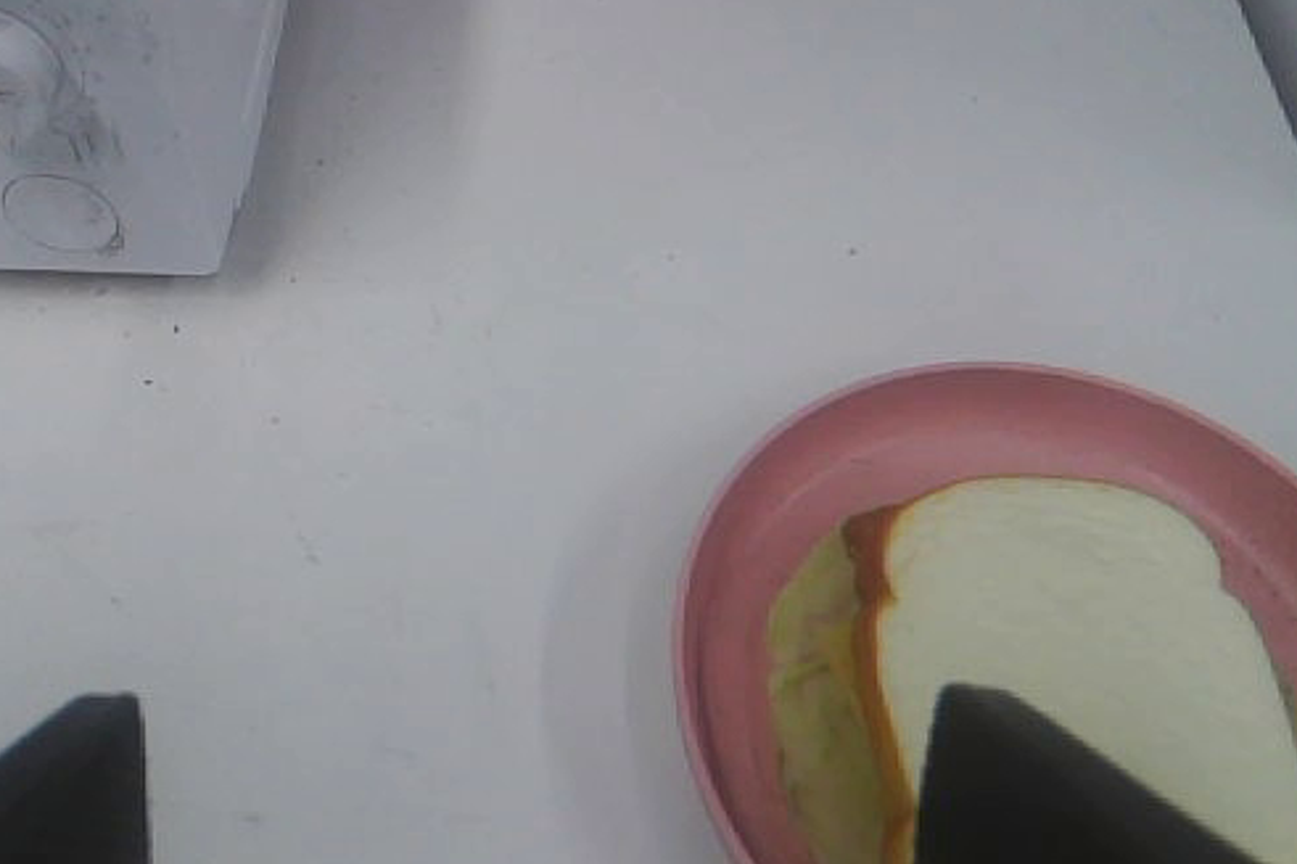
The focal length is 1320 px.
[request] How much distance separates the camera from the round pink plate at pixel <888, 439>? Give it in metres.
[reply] approximately 0.416 m
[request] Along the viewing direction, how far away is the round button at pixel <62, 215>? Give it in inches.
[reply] approximately 16.9 in
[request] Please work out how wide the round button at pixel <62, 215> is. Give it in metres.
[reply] approximately 0.035 m
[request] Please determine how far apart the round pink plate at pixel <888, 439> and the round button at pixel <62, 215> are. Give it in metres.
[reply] approximately 0.274 m
